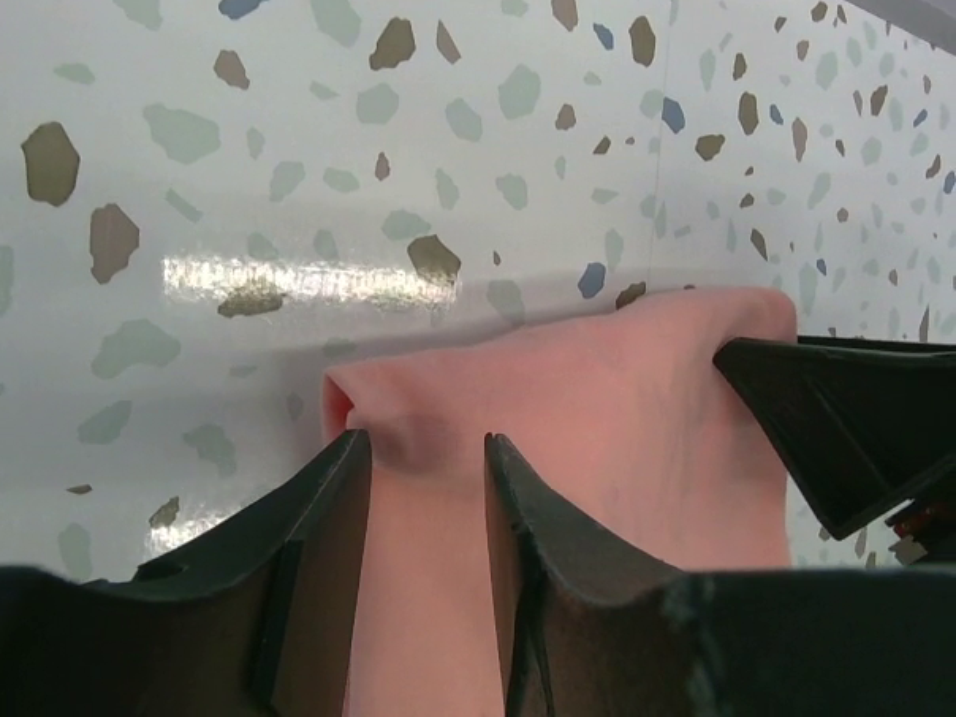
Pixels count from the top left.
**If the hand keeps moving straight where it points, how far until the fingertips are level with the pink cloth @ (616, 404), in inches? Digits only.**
1.4

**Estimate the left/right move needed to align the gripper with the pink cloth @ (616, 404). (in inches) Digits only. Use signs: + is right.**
+2.3

